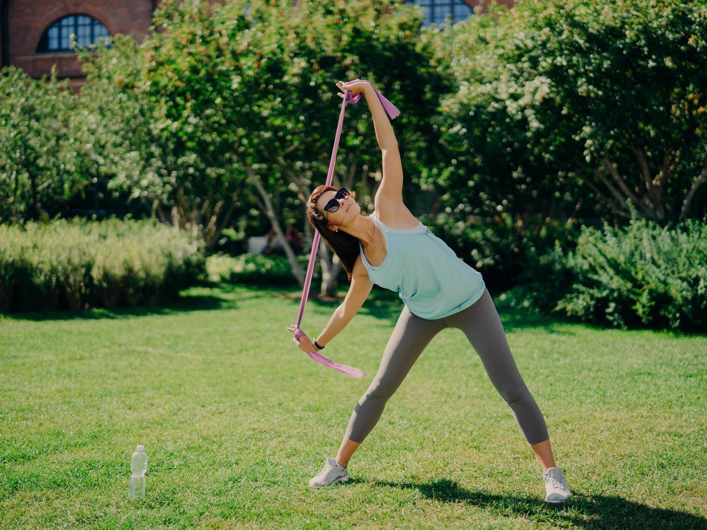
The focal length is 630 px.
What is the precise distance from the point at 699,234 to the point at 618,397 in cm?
503

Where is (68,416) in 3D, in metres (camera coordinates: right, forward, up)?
(-2.38, 5.28, -1.27)

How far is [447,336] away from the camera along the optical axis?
907 centimetres

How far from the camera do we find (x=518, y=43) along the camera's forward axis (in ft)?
34.7

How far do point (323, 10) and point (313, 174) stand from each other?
5.17 metres

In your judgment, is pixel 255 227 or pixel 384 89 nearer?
pixel 384 89

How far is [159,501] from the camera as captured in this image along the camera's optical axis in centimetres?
368

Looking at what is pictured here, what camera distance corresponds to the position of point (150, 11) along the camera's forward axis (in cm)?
2606

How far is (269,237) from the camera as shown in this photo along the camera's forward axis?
21.3m

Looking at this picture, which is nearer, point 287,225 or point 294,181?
point 294,181

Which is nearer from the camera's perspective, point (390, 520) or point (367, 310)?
point (390, 520)

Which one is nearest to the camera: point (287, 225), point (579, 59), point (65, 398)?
point (65, 398)

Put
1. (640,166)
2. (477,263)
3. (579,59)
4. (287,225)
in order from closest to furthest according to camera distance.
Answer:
(579,59) < (640,166) < (477,263) < (287,225)

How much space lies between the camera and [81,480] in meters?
3.95

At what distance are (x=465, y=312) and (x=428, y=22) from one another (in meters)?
23.7

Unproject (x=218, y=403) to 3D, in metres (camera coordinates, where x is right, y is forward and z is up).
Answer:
(-1.22, 5.74, -1.26)

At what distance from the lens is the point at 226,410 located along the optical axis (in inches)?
218

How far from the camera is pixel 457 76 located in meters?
12.5

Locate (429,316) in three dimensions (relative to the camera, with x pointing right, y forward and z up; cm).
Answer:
(44, 365, -30)

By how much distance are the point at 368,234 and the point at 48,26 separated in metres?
28.9

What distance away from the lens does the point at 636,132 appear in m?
10.6

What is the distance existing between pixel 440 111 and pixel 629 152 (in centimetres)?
367

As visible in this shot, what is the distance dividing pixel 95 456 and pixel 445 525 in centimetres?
249
